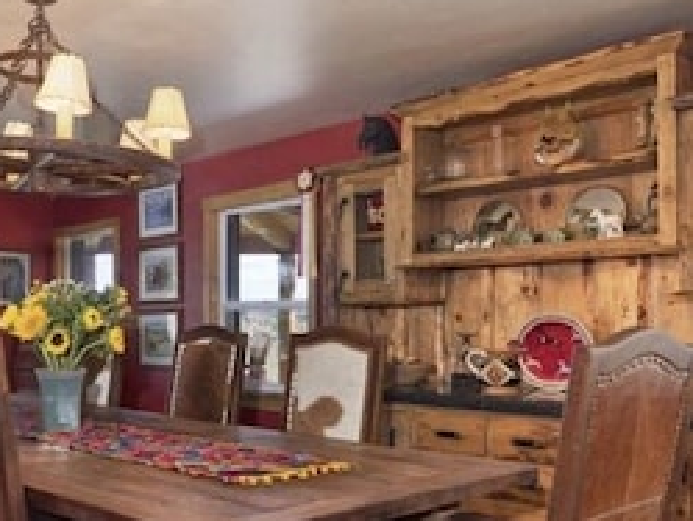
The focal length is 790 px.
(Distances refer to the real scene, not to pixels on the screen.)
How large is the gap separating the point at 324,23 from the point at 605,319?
5.62ft

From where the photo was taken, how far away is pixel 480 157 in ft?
13.3

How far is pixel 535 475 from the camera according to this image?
82.5 inches

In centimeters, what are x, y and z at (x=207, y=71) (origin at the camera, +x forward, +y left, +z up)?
(374, 68, 89)

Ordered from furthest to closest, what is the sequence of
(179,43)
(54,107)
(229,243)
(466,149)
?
(229,243) → (466,149) → (179,43) → (54,107)

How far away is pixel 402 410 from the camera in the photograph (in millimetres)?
3559

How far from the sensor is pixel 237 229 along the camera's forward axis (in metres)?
5.39

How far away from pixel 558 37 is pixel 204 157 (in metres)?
2.68

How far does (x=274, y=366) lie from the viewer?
16.7ft

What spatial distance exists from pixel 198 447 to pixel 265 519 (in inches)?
35.2

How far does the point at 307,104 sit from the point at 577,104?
1430mm

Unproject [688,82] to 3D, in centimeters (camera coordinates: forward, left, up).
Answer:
(329, -124, 65)

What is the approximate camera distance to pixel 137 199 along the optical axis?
5914 mm

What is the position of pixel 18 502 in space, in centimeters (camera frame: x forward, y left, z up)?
(157, 71, -52)

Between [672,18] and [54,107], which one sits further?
[672,18]

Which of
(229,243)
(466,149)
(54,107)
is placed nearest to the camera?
(54,107)

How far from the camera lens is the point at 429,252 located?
12.9 feet

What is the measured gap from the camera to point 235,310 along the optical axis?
5.29 m

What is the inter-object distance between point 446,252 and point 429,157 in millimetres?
502

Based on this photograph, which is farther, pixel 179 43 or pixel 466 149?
pixel 466 149

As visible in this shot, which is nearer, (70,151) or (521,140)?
(70,151)

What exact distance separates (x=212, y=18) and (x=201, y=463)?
1.85m

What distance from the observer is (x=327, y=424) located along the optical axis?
298 centimetres
